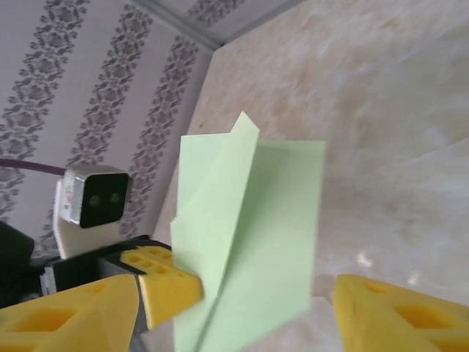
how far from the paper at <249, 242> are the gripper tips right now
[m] It's 0.068m.
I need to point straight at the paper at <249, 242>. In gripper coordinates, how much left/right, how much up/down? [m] Shift 0.008m right and 0.030m down.
